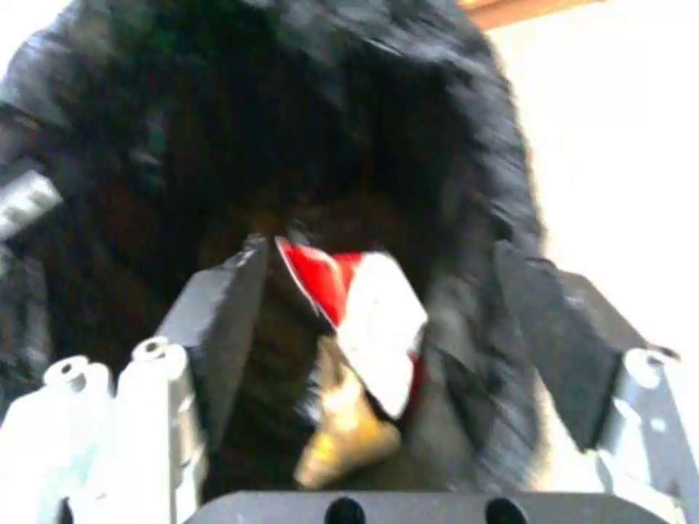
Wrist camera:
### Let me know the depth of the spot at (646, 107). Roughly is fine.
About 54 centimetres.

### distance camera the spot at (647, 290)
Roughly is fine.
About 38 centimetres.

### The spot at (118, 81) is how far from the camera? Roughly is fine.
About 20 centimetres.

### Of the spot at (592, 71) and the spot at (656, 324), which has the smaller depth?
The spot at (656, 324).

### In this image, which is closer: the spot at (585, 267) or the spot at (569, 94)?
The spot at (585, 267).

